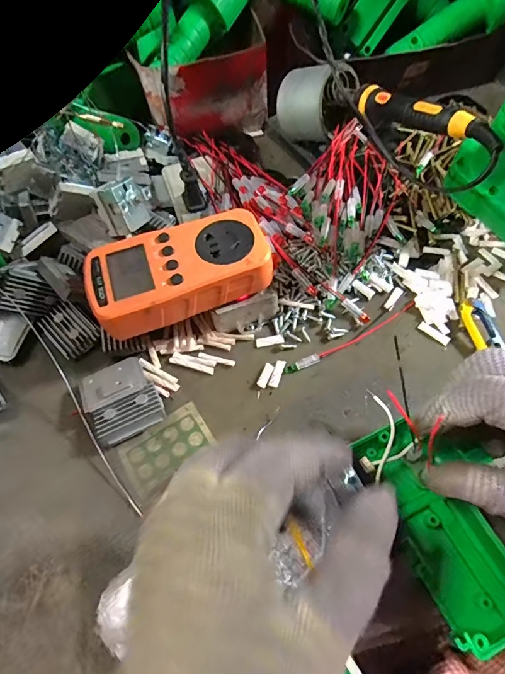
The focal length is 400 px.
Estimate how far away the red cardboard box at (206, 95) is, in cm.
41.5
